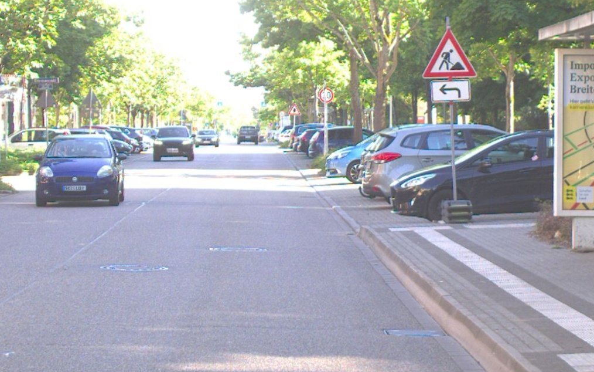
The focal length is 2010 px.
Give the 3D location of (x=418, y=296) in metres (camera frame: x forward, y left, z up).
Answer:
(19.78, -1.20, -1.08)

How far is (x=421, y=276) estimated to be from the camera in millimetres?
21494

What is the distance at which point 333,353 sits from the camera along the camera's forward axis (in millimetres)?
14372

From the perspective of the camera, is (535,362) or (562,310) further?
(562,310)

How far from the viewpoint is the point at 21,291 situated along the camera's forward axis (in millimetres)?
19029

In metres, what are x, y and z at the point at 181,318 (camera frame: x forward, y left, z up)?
(16.81, 0.97, -1.10)

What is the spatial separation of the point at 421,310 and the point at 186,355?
15.5ft

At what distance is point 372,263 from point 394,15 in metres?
42.6

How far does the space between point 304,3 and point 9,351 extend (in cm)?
5935

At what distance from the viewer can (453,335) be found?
16003 mm

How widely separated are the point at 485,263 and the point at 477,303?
174 inches

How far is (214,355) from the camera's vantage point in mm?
13955

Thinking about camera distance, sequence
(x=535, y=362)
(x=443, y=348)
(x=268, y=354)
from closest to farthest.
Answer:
(x=535, y=362) → (x=268, y=354) → (x=443, y=348)

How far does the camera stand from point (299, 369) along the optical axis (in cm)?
1327

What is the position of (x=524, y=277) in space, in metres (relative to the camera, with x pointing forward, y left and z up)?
(19.27, -2.18, -0.86)

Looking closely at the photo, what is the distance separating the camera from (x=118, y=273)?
71.2 feet

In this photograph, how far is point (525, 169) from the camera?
105 ft

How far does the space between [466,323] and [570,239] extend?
8398 mm

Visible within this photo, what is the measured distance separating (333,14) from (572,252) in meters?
46.5

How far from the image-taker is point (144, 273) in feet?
71.4

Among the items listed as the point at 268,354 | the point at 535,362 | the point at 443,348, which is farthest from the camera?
the point at 443,348

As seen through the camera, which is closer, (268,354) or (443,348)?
(268,354)
